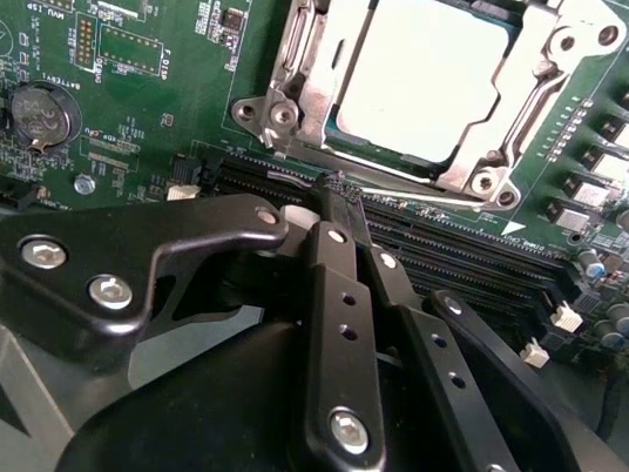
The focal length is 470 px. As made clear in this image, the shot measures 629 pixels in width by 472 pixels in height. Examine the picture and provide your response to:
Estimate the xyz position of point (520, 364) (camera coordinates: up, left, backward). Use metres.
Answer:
(-0.028, -0.045, -0.104)

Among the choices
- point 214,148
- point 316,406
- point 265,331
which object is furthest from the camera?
point 214,148

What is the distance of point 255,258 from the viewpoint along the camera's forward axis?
106 mm

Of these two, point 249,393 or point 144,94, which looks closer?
point 249,393

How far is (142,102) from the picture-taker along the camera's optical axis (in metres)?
0.154

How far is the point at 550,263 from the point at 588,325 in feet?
0.136

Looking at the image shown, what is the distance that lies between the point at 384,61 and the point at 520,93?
0.042 m

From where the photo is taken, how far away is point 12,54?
14.8 centimetres

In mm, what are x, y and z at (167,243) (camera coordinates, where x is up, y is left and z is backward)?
(-1, 28, -86)

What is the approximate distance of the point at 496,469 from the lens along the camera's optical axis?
0.225 ft

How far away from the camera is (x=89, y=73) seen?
150 mm

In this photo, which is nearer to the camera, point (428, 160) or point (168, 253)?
point (168, 253)

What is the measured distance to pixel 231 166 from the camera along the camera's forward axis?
0.159m

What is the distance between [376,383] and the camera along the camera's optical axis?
0.075 metres

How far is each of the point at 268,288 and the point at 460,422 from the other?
5.3 cm

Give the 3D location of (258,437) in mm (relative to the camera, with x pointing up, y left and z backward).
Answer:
(-28, 8, -65)

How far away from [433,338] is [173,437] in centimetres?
5.6

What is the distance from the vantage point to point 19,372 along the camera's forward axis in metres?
0.067

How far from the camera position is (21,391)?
0.068 m

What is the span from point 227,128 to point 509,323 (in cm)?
13.5

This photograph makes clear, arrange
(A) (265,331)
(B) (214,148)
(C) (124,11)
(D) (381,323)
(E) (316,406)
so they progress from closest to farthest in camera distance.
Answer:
(E) (316,406), (A) (265,331), (D) (381,323), (C) (124,11), (B) (214,148)

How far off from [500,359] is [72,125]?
149 millimetres

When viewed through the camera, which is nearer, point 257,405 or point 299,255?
point 257,405
